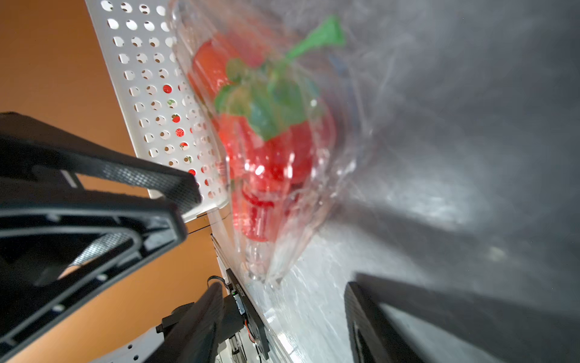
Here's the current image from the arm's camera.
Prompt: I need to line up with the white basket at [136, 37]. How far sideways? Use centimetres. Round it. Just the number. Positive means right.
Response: -15

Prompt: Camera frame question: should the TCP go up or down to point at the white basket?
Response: up

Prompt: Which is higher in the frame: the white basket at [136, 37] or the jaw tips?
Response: the white basket at [136, 37]

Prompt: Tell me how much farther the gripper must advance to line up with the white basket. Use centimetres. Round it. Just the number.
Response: 17

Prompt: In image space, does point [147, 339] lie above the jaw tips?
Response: no

